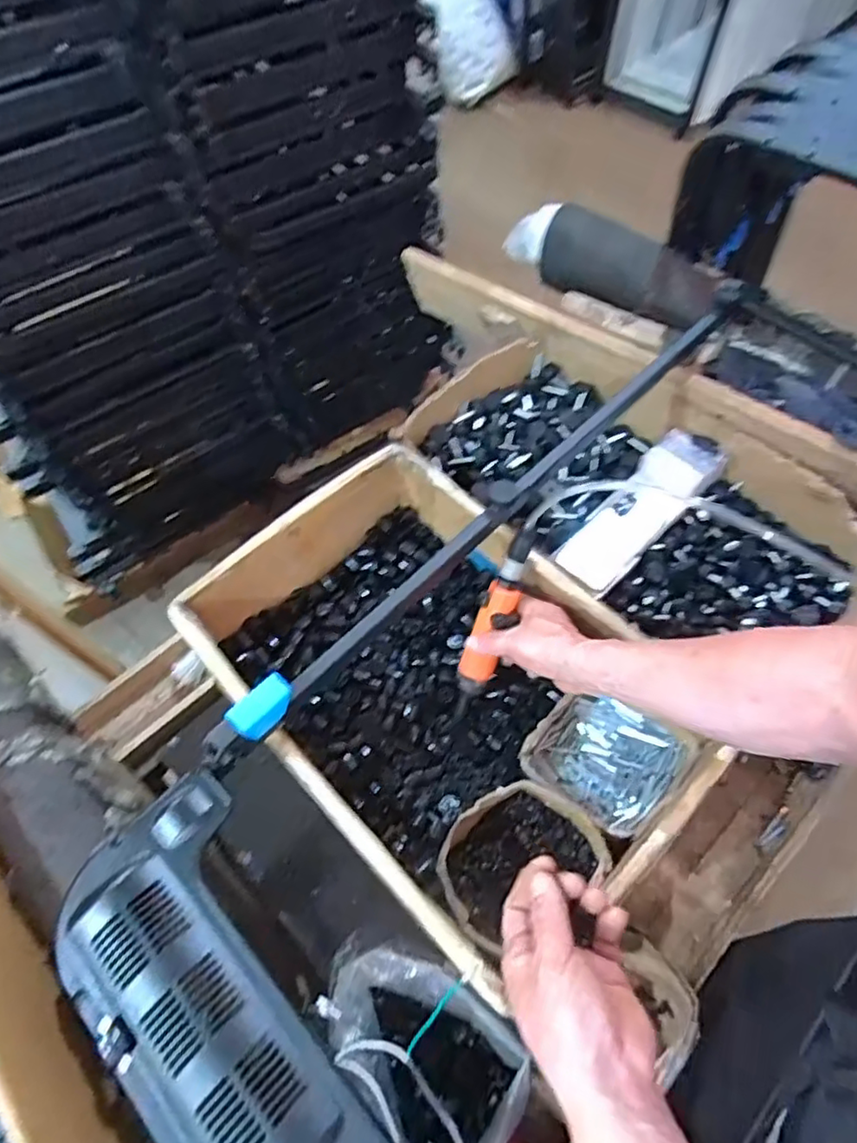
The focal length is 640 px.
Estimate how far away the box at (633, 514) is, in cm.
84.0
